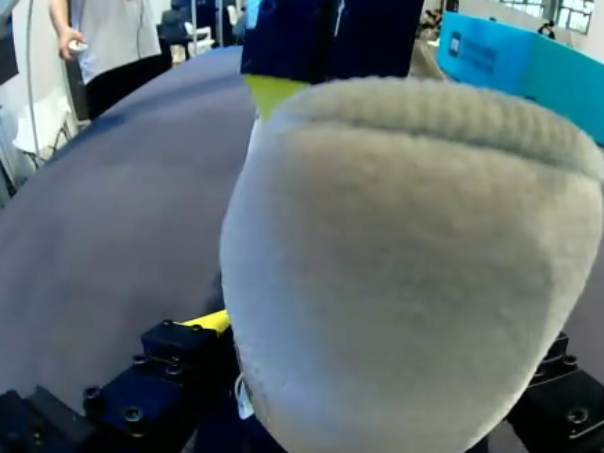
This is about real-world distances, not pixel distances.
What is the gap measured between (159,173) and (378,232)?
246 millimetres

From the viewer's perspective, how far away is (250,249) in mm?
49

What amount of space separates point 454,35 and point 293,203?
24.29 inches

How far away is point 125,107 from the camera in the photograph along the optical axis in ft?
1.323

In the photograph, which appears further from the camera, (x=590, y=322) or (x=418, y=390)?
(x=590, y=322)

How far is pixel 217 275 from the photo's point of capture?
0.156 metres

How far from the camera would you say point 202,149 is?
26.1 cm

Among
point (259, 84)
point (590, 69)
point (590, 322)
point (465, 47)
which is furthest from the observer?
point (465, 47)

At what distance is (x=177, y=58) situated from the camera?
308.1cm

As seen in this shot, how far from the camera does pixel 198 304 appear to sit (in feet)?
0.467

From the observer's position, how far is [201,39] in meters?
3.125

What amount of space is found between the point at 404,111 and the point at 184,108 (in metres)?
0.391

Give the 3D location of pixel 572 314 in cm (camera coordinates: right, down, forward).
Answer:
(15.5, 5.8, 11.0)

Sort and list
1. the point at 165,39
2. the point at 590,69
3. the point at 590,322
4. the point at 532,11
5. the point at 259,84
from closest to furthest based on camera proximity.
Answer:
the point at 259,84 → the point at 590,322 → the point at 590,69 → the point at 165,39 → the point at 532,11

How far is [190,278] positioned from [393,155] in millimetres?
145

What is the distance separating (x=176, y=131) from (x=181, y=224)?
164 millimetres

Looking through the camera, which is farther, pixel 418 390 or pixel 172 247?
pixel 172 247

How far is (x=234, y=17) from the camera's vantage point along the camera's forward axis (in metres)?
3.598

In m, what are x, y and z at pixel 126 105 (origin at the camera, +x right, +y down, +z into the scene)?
(-0.316, -0.195, 0.407)

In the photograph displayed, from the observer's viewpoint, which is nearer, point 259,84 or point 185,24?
point 259,84

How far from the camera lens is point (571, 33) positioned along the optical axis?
2.829m

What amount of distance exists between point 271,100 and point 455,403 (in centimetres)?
8.7

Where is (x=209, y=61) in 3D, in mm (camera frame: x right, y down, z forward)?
(-246, -393, 610)
